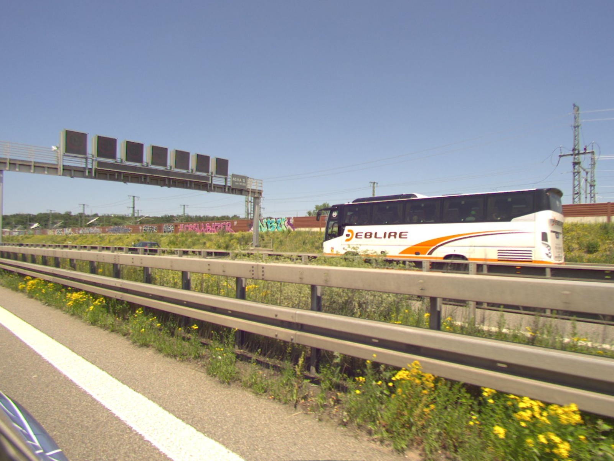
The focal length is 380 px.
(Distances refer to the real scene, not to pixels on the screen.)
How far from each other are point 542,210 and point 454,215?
9.96ft

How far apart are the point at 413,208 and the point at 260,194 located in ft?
81.8

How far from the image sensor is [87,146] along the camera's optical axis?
1079 inches

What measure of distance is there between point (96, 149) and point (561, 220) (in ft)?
93.5

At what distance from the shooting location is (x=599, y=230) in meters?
11.3

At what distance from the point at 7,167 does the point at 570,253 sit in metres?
30.2

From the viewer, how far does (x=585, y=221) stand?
1160cm

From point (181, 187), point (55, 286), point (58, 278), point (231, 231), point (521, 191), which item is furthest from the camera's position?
point (231, 231)

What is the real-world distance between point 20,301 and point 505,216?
14.5m

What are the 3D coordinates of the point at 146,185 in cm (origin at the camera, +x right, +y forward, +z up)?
(-1269, 3094, 345)

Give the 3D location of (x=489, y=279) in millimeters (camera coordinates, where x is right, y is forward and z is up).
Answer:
(1292, 2658, -335)

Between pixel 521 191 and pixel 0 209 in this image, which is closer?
pixel 521 191

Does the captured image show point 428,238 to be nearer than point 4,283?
No

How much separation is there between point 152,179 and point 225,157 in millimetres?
6935

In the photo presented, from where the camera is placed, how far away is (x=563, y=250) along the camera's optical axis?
11.9 m

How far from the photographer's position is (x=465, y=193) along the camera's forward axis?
14.9 m

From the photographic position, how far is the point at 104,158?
2801 cm

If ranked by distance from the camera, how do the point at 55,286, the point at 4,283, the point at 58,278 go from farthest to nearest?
1. the point at 4,283
2. the point at 55,286
3. the point at 58,278

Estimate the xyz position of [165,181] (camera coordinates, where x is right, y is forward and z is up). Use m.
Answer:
(-11.42, 31.53, 3.89)

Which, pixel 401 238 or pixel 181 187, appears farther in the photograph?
pixel 181 187

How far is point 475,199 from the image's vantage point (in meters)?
14.2

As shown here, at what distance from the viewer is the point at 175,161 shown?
3209 centimetres

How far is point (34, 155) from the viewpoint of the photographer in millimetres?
25773
